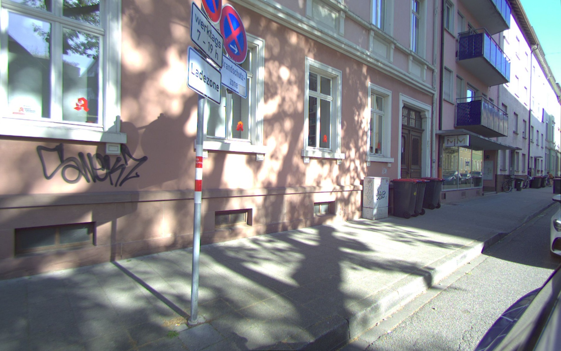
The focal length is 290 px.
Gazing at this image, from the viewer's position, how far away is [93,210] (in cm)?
369

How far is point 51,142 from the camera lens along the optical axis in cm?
345

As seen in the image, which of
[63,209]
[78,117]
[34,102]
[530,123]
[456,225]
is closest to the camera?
[63,209]

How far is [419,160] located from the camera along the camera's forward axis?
1075 cm

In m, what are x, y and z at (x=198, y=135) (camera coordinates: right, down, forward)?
(-1.27, -0.56, 4.70)

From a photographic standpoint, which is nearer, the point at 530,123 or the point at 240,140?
the point at 240,140

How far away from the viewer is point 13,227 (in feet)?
10.5

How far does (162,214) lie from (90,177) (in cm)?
104

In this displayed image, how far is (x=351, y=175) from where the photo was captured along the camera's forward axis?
24.6 feet

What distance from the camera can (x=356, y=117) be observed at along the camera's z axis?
300 inches

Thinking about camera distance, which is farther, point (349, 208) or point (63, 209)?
point (349, 208)

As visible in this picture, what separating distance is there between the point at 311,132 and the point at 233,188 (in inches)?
133

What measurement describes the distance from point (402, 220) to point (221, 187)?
194 inches

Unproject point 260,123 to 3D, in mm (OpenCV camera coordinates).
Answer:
(-305, -889, 5568)

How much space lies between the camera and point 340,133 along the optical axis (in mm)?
7185

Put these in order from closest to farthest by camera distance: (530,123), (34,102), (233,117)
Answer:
(34,102), (233,117), (530,123)

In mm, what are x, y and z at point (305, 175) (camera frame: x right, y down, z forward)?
(632, 78, 6399)

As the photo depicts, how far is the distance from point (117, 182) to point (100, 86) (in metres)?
1.29

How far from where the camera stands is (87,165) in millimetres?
3697

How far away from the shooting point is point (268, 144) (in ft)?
18.6

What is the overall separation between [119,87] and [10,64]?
129 cm

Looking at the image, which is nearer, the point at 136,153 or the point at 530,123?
the point at 136,153

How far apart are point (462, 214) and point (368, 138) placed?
4044 millimetres
